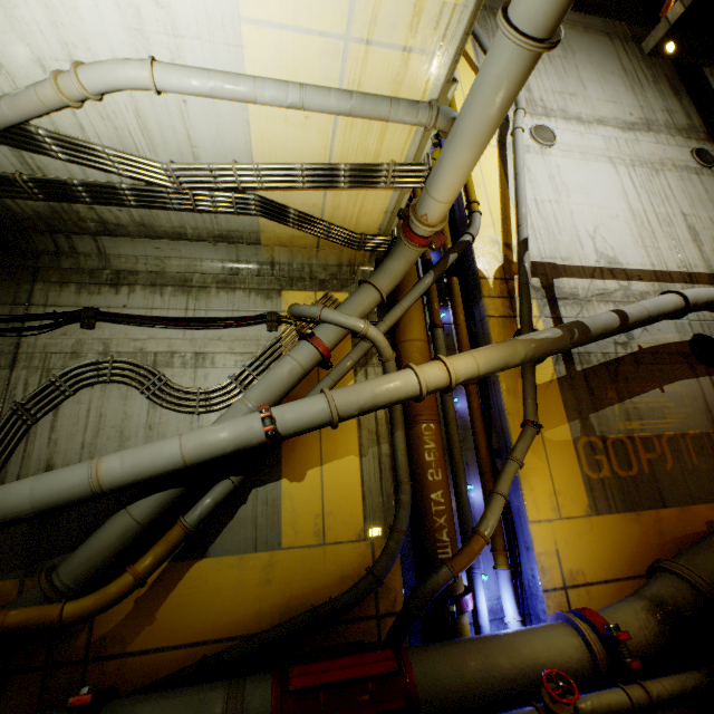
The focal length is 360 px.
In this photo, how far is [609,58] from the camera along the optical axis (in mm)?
12078

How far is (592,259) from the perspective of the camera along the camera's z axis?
28.9 feet

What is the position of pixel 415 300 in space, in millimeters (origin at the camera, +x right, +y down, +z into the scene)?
(1152, -1108, 7023)

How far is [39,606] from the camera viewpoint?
398 centimetres

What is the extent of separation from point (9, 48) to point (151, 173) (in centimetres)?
158

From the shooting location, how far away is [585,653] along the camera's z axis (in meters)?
4.65

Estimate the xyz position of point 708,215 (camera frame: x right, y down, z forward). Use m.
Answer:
(10.12, -4.06, 10.27)

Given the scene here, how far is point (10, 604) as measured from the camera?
4.21 metres

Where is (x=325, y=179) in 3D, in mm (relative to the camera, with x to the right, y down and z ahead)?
(-458, -2564, 5145)

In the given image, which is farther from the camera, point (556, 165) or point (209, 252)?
point (556, 165)

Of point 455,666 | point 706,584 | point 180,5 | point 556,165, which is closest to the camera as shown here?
point 180,5

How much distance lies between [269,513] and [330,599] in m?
1.51

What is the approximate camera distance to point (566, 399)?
289 inches

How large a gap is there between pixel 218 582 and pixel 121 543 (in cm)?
148

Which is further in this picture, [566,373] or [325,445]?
[566,373]

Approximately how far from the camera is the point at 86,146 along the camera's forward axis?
4.41m

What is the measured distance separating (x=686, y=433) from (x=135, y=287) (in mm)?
11443

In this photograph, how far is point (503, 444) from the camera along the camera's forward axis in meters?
7.03

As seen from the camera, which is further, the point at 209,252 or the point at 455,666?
the point at 209,252

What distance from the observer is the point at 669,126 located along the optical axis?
11.4 metres

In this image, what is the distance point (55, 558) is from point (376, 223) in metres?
6.99

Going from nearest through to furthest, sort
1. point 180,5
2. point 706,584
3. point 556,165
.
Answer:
point 180,5 → point 706,584 → point 556,165

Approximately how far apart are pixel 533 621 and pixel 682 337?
727 cm
